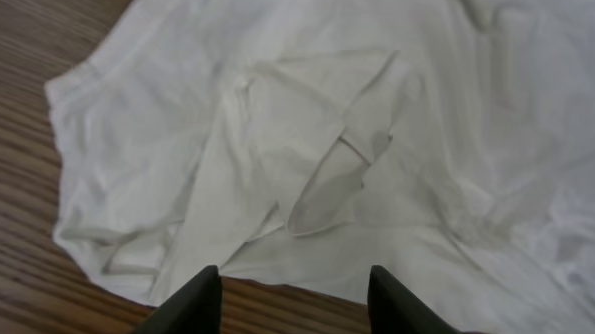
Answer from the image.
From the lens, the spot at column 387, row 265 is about 9.4 inches away.
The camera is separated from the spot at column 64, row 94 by 6.9 inches.
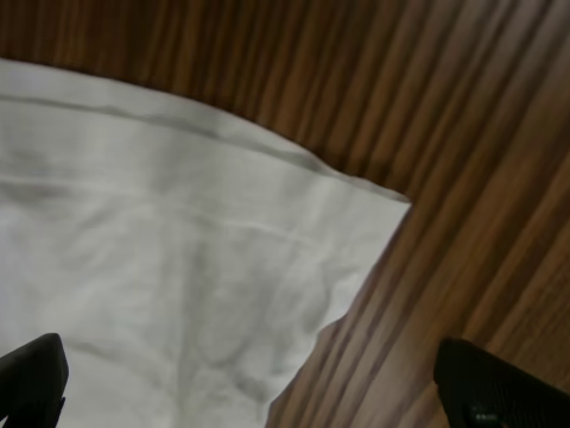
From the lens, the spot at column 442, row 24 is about 4.5 inches away.
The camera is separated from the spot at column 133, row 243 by 5.4 inches.
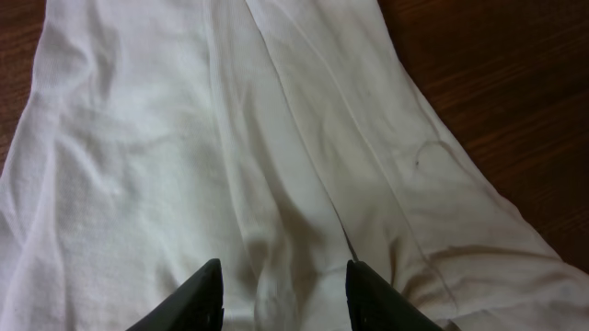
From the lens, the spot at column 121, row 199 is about 4.6 inches away.
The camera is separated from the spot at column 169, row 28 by 5.0 inches.
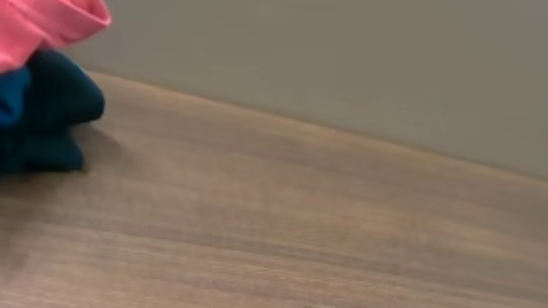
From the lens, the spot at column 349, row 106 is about 24.5 inches away.
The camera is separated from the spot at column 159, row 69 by 23.8 inches.
